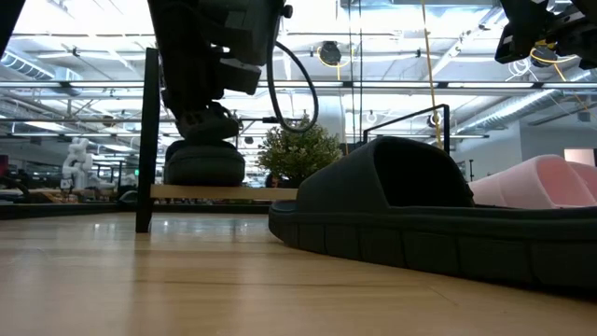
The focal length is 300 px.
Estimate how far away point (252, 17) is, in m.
0.266
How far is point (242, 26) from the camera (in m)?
0.272
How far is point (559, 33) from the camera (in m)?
0.348
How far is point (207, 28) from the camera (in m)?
0.286
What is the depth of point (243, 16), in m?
0.268
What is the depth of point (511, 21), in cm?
34.6
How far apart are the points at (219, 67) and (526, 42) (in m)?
0.358
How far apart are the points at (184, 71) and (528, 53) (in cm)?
42.0
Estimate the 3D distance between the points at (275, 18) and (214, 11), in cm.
6.2
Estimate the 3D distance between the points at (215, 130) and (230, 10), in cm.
11.2
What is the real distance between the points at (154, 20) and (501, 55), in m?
0.433
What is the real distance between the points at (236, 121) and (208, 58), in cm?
8.0
